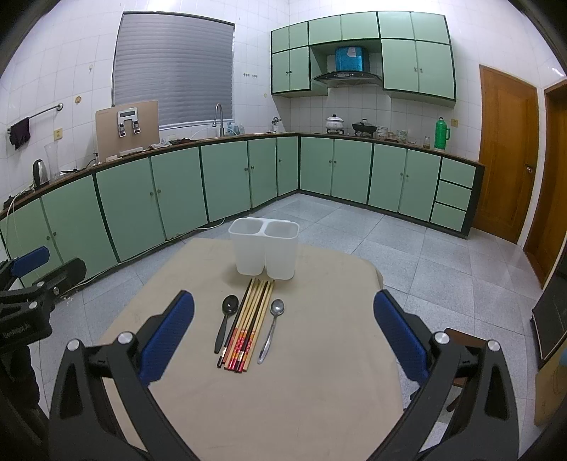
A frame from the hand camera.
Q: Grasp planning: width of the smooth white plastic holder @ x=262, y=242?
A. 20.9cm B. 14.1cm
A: B. 14.1cm
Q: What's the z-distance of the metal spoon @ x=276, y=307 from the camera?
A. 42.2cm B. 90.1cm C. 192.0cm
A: A. 42.2cm
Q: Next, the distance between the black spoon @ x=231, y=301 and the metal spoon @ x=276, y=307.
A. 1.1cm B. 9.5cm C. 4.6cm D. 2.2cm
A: B. 9.5cm
